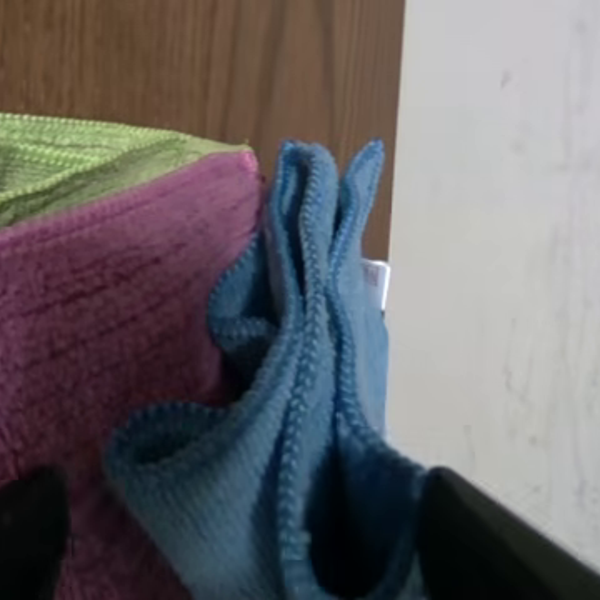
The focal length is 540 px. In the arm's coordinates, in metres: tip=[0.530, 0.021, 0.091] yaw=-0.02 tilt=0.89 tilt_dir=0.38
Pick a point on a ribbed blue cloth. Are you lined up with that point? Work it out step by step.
Ribbed blue cloth: pixel (267, 485)
Going straight down, the gripper lands at: (230, 493)
Error right in the image ≈ 0.006 m
Error up in the image ≈ 0.000 m
Image right, in the arm's axes = (cos(yaw), sin(yaw)) = (cos(-0.02), sin(-0.02)) = (1.000, -0.020)
Image up, in the arm's axes = (-sin(yaw), cos(yaw)) = (0.020, 1.000)
Move = error right × image right + error up × image up = 0.006 × (1.000, -0.020) + 0.000 × (0.020, 1.000) = (0.006, 0.000) m
New position = tip + move = (0.530, 0.021) + (0.006, 0.000) = (0.536, 0.021) m
Distance to move = √(0.006² + 0.000²) = 0.006 m
Lined up (within 0.02 m)? 0.006 < 0.02, so yes
